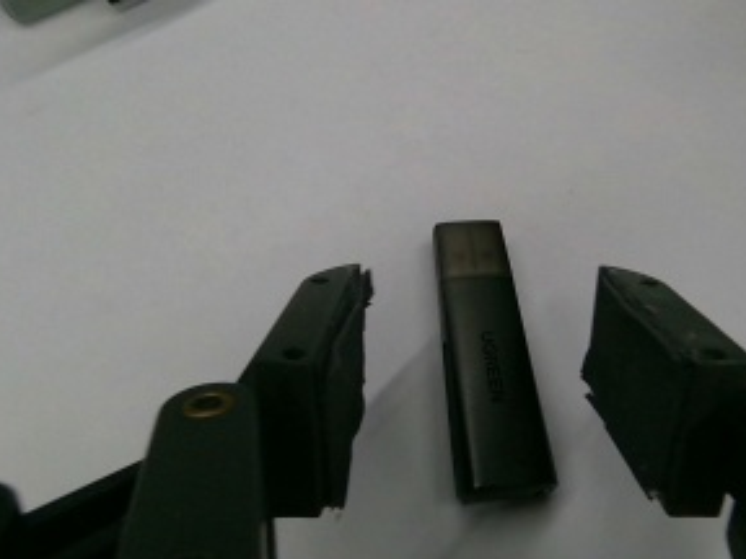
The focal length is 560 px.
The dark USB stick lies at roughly 105 mm from the camera.
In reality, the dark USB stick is 16 mm wide.
